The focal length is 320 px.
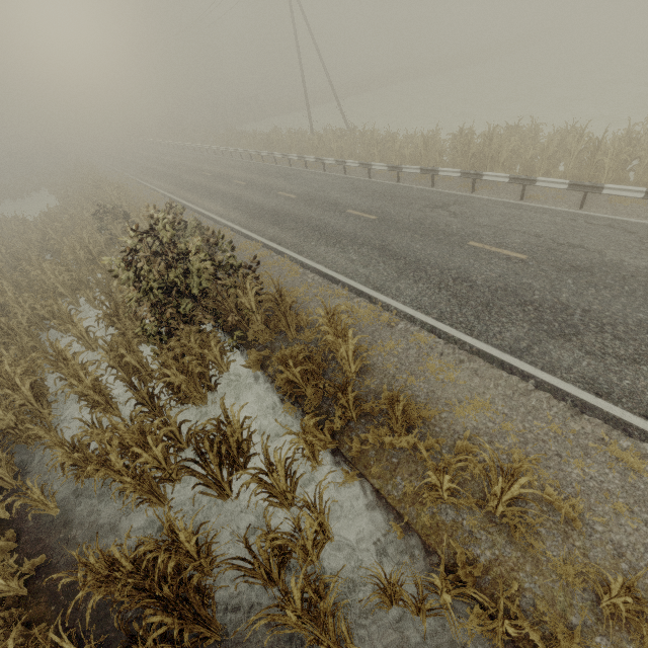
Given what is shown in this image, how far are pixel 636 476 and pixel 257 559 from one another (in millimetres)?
5723

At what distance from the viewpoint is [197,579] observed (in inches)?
177

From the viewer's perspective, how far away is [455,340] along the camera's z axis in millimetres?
7566

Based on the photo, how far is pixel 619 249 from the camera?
8648mm

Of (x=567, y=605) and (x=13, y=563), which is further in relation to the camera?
(x=13, y=563)

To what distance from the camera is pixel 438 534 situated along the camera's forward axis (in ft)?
16.3

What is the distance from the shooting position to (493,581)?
441 cm

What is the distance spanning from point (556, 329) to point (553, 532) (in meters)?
4.16

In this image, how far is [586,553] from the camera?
437 cm

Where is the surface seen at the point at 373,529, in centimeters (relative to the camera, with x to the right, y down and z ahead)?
(81, 340, 538)

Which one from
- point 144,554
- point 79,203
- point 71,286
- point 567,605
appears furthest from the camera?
point 79,203

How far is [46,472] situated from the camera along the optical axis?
24.4 ft

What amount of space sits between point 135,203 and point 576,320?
1062 inches

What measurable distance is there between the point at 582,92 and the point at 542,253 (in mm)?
27929

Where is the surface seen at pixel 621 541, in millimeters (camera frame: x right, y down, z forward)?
(4031, 2946, 4395)

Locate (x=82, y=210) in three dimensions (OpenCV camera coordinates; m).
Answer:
(-15.56, -7.34, 20.88)

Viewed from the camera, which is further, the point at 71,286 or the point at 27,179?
the point at 27,179

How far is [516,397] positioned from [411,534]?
10.6ft

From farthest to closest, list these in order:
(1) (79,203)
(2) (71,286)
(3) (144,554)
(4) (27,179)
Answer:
(4) (27,179)
(1) (79,203)
(2) (71,286)
(3) (144,554)

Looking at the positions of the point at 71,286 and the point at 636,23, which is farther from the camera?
the point at 636,23
